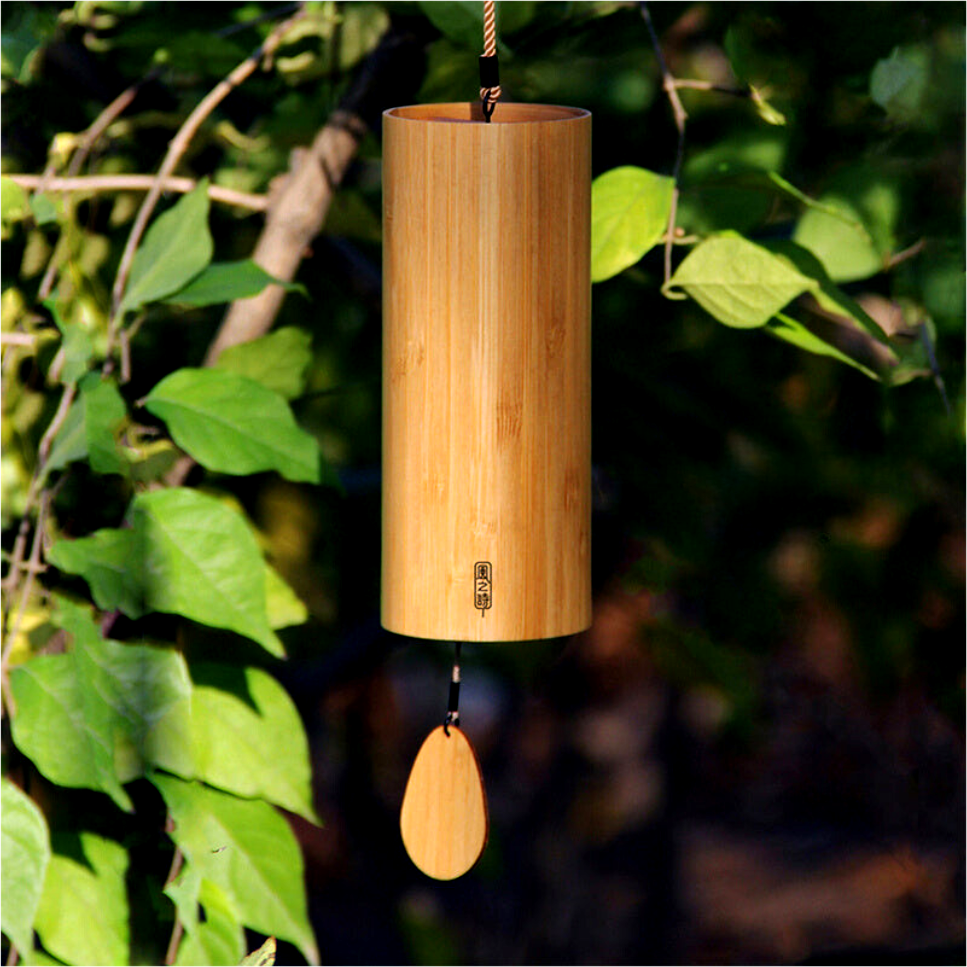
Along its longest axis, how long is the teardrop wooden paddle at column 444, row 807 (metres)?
0.049 m
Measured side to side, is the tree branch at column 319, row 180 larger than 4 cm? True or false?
false
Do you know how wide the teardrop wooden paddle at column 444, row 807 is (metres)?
0.026 m
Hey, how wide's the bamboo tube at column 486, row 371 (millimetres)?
62 mm
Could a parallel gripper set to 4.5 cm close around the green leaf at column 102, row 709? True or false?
false
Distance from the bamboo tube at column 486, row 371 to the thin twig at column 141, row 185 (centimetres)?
22.0 cm
